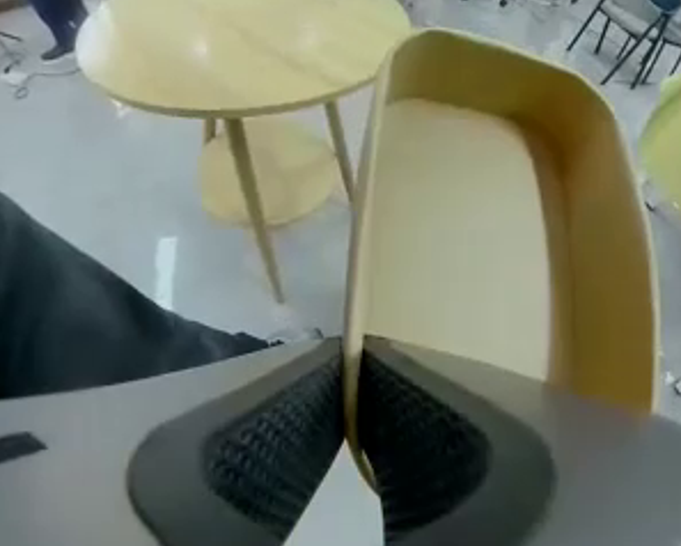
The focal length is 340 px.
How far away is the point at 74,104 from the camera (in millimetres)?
1293

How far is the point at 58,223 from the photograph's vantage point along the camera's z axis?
1.058 m

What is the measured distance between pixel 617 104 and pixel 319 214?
2044 mm

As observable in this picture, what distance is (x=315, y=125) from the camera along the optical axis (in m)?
1.313

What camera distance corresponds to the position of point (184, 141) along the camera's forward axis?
4.071ft

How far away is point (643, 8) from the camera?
1.212 meters

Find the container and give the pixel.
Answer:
(487, 237)

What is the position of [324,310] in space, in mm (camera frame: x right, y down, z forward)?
(-45, 107, 1013)

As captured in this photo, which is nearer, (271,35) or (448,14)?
(271,35)

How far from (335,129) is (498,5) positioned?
259.5 cm

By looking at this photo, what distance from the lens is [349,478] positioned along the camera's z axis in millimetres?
873

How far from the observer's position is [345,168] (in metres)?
0.927

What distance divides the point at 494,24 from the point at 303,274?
2.323 meters

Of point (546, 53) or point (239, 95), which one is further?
point (546, 53)

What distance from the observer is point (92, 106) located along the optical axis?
50.84 inches

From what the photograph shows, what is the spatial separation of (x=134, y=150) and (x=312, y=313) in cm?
95.2

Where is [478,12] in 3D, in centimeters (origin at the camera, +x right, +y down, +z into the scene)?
(106.1, -190.2, 200.6)

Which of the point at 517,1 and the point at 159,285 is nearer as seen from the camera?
the point at 159,285
